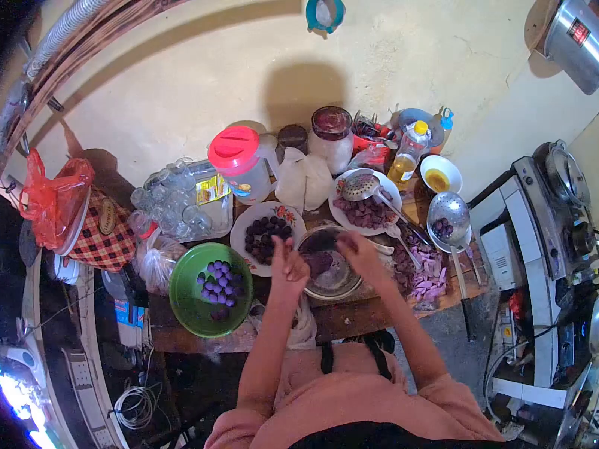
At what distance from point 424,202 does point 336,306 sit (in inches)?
17.09

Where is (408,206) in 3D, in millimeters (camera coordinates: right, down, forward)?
(335, -55, 656)

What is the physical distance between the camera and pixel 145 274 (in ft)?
1.771

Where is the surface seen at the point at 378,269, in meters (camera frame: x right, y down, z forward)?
(0.144, 0.083, 0.403)

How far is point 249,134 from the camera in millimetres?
499

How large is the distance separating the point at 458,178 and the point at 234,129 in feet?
2.232

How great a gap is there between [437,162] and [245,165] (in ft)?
1.965

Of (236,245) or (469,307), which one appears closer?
(236,245)

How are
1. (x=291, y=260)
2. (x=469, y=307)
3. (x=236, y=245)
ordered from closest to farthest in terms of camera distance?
(x=291, y=260)
(x=236, y=245)
(x=469, y=307)

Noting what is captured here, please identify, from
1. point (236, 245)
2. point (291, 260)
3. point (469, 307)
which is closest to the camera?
point (291, 260)

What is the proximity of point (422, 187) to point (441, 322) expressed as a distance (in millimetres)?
976

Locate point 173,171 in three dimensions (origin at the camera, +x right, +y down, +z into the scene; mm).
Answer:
(-425, -176, 674)

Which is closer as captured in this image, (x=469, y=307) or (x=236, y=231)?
(x=236, y=231)

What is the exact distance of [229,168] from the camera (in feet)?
1.702

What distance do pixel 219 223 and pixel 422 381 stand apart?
665 millimetres

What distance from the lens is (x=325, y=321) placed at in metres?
0.545

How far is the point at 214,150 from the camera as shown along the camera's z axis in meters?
0.501

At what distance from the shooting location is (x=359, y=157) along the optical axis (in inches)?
25.82

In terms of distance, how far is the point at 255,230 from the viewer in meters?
0.639

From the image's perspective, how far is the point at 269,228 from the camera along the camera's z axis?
2.108ft

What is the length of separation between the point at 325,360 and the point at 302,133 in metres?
0.578

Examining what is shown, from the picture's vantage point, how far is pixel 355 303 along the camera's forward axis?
555 mm
